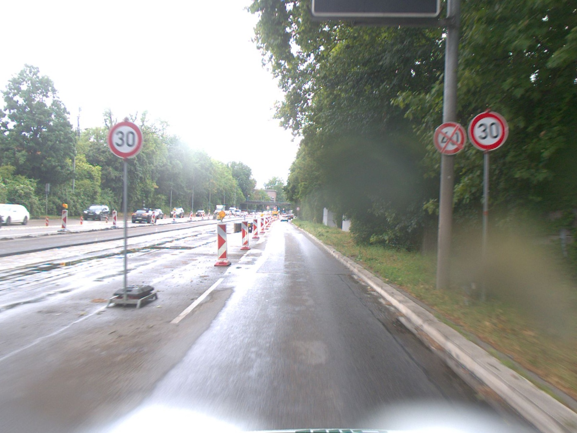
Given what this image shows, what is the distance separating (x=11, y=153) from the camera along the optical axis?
57394 mm

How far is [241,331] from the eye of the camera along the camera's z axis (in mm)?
7792

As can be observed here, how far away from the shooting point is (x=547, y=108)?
11863 mm

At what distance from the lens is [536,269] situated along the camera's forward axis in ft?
39.0

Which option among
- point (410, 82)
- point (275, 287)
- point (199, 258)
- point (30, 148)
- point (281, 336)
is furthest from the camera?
point (30, 148)

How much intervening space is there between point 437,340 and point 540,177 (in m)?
5.66

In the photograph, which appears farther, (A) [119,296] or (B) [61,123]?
(B) [61,123]

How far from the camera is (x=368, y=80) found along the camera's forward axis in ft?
60.4

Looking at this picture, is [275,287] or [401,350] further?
[275,287]

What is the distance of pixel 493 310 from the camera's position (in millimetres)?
8283

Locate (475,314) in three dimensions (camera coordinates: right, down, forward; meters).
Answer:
(2.63, 1.31, 8.12)

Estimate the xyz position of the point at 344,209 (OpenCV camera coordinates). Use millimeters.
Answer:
(2589, -320, 26858)

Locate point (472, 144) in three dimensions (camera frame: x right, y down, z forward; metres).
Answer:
(3.10, -1.16, 9.67)

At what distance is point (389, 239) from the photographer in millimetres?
24573

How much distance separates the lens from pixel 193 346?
6.91 m

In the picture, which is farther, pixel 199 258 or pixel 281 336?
pixel 199 258

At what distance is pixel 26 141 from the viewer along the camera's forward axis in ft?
202

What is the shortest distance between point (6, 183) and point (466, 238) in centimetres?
4834

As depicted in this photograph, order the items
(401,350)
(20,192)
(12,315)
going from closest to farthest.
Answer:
1. (401,350)
2. (12,315)
3. (20,192)

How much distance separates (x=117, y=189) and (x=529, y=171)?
74397mm

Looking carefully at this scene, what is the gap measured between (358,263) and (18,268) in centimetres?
949

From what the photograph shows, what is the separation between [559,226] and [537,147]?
1.77 metres

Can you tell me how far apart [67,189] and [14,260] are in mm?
48466
